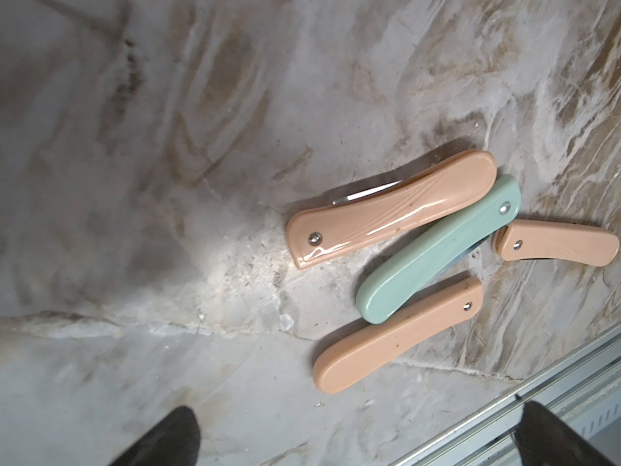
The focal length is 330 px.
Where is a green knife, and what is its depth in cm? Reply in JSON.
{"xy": [439, 247], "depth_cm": 15.4}
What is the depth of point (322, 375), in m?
0.154
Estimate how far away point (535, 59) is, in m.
0.147
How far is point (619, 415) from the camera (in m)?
0.324
